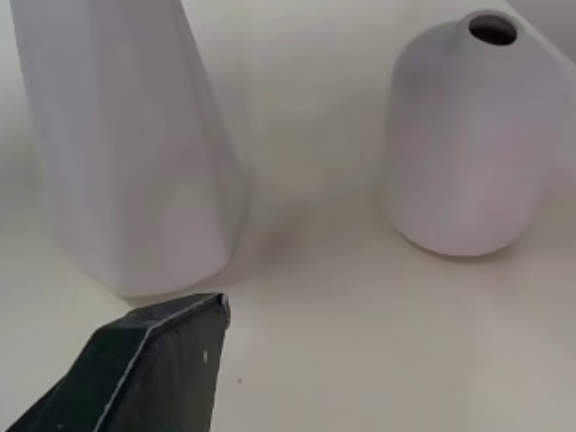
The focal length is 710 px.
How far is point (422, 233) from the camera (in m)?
0.31
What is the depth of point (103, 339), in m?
0.07
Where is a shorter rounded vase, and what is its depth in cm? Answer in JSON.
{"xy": [472, 137], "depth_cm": 26.8}
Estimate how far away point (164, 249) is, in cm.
27.0
